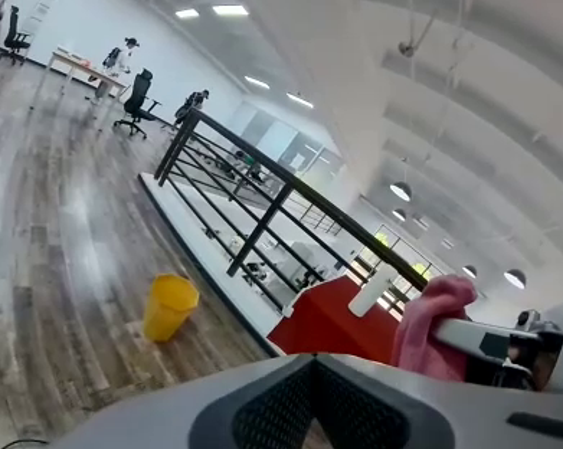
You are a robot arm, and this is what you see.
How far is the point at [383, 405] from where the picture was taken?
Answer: The depth is 54 mm.
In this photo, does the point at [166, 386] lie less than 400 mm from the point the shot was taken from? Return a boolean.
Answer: False
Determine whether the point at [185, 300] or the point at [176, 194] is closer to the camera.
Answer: Pretty sure it's the point at [185, 300].
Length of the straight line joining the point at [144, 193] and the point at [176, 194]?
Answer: Just about 345 mm.
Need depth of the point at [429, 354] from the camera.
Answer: 159 mm from the camera.
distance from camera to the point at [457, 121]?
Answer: The point at [457, 121] sits about 3041 mm away.
